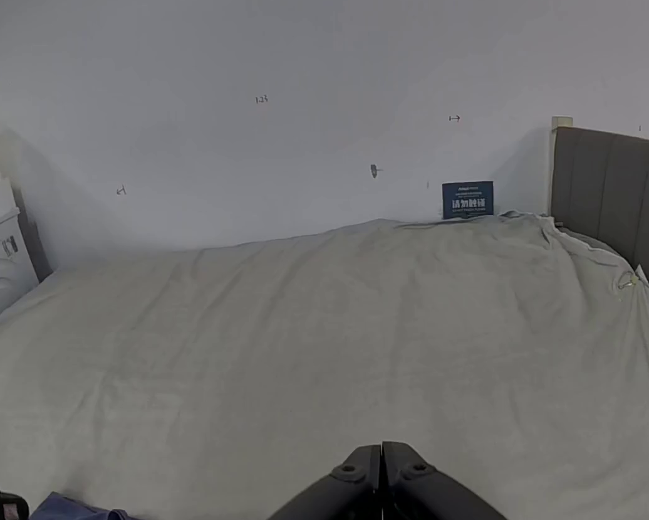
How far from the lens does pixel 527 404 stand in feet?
1.219

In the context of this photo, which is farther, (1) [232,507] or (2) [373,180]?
(2) [373,180]

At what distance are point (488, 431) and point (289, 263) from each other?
687 mm

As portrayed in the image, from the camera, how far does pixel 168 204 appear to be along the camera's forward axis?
128.7 cm

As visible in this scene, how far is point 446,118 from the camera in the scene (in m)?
1.050

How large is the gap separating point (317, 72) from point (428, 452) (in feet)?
3.574

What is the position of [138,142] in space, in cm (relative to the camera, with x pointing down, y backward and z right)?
(-44.8, -120.8, -71.5)

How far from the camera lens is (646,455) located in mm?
243

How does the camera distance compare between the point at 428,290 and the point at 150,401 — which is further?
the point at 428,290

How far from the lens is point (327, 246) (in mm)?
1022

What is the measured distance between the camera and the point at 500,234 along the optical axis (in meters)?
0.886

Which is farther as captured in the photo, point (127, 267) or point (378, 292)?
point (127, 267)

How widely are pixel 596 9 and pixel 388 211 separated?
1.087 m

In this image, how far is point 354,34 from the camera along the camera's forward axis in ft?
3.247

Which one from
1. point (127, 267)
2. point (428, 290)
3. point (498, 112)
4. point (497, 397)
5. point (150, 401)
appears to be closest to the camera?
point (497, 397)

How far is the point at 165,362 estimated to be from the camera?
0.607 m

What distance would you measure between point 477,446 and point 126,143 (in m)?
1.449

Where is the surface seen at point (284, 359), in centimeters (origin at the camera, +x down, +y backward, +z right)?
(16.0, -56.2, -6.9)

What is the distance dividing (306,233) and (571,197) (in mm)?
871

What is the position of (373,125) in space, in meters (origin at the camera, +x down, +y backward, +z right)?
(-0.437, -1.095, 0.147)

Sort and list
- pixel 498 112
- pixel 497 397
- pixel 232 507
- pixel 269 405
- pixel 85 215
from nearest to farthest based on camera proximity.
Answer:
pixel 232 507 → pixel 497 397 → pixel 269 405 → pixel 498 112 → pixel 85 215

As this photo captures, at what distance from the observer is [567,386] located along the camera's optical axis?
0.374 m

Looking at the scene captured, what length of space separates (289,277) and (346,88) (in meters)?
0.638
